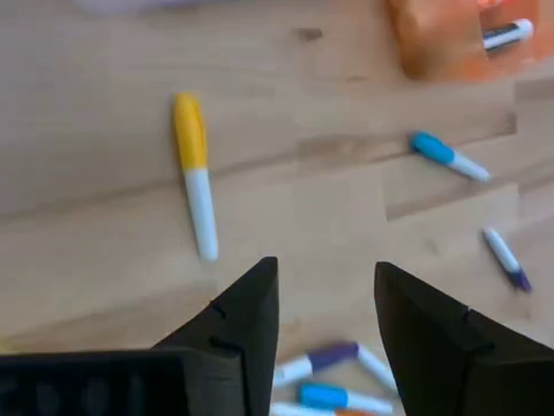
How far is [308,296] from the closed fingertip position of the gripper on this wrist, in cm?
14.1

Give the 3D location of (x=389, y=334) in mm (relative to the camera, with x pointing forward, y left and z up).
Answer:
(92, -28, -32)

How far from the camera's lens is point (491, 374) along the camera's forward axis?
5.2cm

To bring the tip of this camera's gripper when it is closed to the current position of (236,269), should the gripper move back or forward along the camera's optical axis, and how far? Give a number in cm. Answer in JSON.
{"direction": "forward", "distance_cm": 11.2}

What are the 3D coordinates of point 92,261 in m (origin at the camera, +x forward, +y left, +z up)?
(0.188, 0.091, -0.026)

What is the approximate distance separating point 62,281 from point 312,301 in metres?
0.143

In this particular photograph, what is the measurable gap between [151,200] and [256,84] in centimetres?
8.7

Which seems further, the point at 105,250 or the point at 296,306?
the point at 296,306

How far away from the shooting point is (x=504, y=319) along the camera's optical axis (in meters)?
0.340

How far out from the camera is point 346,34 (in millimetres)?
236

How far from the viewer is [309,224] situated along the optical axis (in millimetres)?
239

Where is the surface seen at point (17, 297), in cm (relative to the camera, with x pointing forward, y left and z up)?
(17.7, 11.9, -4.1)

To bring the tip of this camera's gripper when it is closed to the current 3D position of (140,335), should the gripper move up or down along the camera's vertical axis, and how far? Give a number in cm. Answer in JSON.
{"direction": "down", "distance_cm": 4.8}

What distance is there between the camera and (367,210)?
25.8 cm

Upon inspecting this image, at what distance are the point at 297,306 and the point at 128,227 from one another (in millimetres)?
114

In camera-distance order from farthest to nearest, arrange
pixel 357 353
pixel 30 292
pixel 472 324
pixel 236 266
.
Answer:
1. pixel 357 353
2. pixel 236 266
3. pixel 30 292
4. pixel 472 324

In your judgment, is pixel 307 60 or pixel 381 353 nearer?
pixel 307 60

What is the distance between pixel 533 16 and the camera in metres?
0.311

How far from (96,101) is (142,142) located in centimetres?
2.7

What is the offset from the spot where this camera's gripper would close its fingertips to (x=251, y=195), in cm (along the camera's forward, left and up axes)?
(11.2, 3.1, 2.7)

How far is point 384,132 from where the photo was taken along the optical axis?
25.8cm

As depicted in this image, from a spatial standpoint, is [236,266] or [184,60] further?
[236,266]

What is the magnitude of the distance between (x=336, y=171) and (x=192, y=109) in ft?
0.330

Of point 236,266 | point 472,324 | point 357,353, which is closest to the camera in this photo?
point 472,324

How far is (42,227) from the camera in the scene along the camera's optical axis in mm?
178

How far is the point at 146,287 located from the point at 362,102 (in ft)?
0.575

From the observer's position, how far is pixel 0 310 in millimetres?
175
